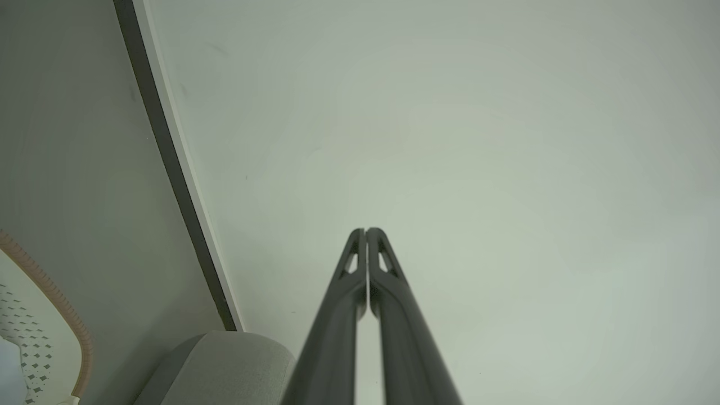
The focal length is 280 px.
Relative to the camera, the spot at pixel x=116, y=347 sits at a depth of 19.6 inches.
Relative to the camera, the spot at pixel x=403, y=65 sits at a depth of 19.9 inches.
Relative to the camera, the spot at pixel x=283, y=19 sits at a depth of 19.1 inches.
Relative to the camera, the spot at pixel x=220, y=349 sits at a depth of 23.1 inches.
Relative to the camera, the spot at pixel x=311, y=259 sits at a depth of 30.5 inches.
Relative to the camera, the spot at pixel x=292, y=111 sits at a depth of 22.3 inches.
